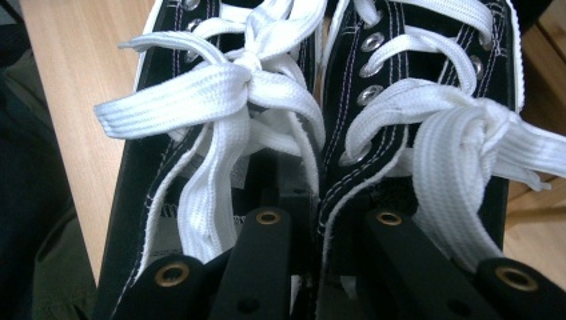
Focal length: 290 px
how far apart the spot at pixel [36, 80] and the spot at pixel [96, 158]
Answer in millimetres.
147 mm.
how far apart the spot at pixel [309, 171] and the spot at pixel [405, 287]
Answer in millimetres.
53 mm.
how far apart the spot at pixel [302, 175] and the spot at pixel [413, 96]
Answer in millimetres.
43 mm.
Estimate the distance between the camera and the spot at pixel [264, 238]. Answer in millimetres.
66 mm.
Find which of the spot at pixel [302, 175] and the spot at pixel [96, 158] lies farther from the camera.
The spot at pixel [96, 158].
